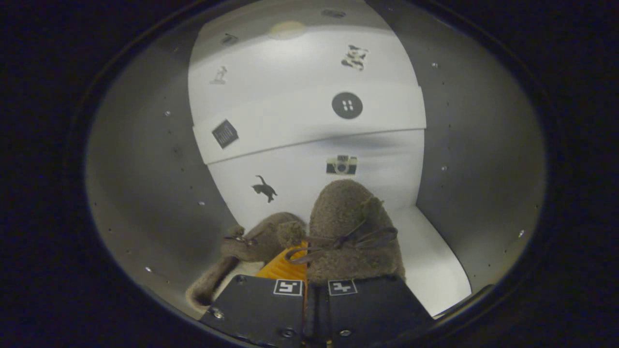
Report the point-to-point distance between the surface at column 186, row 125 and the surface at column 262, row 64.
1. 15.8 cm
2. 9.0 cm
3. 49.4 cm
4. 28.0 cm
1
From where this photo was taken, how far away is the surface at column 262, row 64?
1. 4.0 cm
2. 9.8 cm
3. 6.2 cm
4. 15.3 cm
4
the depth at the surface at column 186, row 125?
1. 17.1 cm
2. 49.3 cm
3. 83.8 cm
4. 29.0 cm
1
